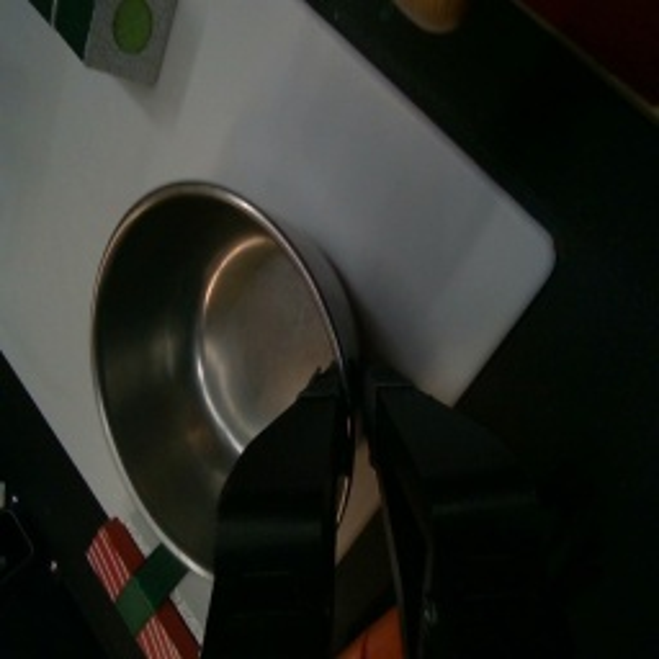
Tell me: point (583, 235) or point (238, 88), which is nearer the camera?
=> Point (583, 235).
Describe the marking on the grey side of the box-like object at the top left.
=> a green round spot
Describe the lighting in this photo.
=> The scene is dimly lit, with the dark areas nearly black.
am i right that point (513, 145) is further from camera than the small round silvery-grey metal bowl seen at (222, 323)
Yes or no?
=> No.
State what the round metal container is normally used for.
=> It is normally used for holding or mixing food or liquids.
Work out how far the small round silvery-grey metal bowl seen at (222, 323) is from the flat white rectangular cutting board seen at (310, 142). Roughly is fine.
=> 7 cm.
